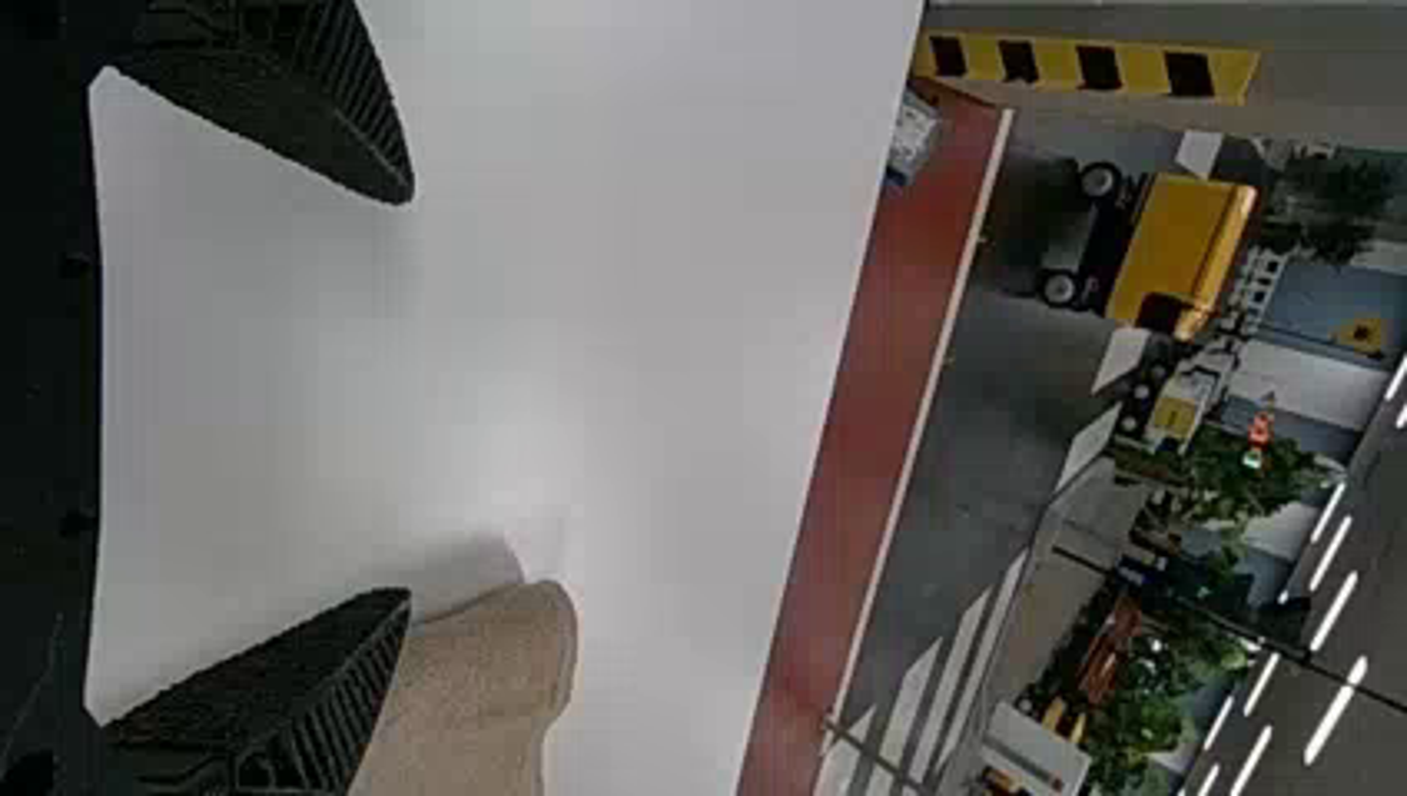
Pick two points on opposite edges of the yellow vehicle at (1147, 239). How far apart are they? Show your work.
Physical span ≈ 71.6 cm
Opposite edges: (1125, 324), (1166, 174)
Span in the image = √((1166 − 1125)² + (324 − 174)²) = 156 px
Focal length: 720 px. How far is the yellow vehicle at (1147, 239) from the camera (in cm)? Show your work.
Depth = focal length × physical span ÷ span in the image = 720 × 71.6 ÷ 156 = 330.5 cm
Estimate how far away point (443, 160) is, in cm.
23.9
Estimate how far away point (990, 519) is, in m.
4.624
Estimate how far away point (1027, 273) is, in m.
3.537
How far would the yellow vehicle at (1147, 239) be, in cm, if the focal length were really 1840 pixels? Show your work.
Depth = focal length × physical span ÷ span in the image = 1840 × 71.6 ÷ 156 = 844.5 cm
